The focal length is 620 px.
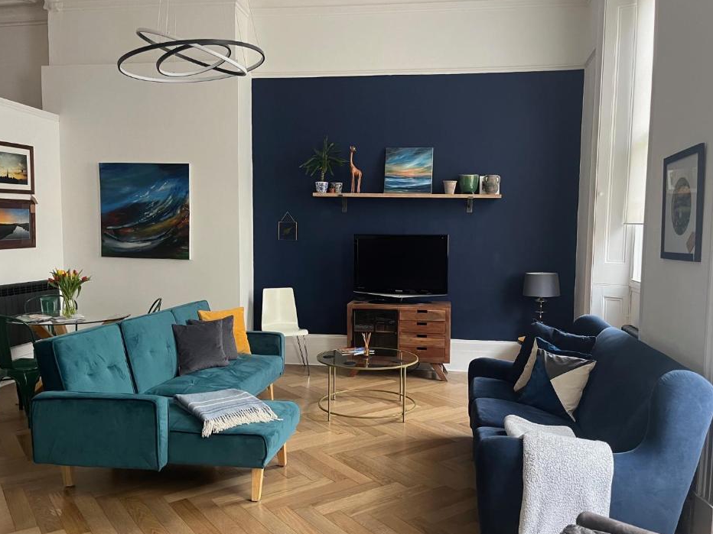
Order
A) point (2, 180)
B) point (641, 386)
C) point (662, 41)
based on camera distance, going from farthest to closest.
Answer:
point (2, 180) → point (662, 41) → point (641, 386)

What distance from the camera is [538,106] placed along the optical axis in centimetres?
609

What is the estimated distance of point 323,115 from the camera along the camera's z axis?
6414mm

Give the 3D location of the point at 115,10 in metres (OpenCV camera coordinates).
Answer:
(-2.43, -2.58, 6.28)

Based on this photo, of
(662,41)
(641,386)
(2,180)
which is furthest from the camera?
(2,180)

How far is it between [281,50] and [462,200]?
2.41 meters

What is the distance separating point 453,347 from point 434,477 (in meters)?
2.86

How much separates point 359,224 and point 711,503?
4350mm

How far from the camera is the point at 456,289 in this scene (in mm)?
6363

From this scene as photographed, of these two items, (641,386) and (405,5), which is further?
(405,5)

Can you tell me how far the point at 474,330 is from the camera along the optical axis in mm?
6360

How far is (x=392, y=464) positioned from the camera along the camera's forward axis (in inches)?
150

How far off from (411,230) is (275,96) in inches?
77.6

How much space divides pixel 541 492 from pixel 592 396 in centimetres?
101

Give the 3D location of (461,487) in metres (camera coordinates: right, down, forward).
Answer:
(0.59, 1.24, 3.47)

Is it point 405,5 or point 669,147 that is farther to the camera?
point 405,5

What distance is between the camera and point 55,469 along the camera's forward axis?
3655 mm

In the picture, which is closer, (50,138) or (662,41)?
(662,41)

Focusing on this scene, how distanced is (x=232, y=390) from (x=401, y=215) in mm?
3177

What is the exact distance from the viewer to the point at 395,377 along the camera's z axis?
6072mm

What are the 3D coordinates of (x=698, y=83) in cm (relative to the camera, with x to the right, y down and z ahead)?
(159, -86, 290)

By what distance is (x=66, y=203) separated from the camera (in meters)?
6.52

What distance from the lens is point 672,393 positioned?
247cm
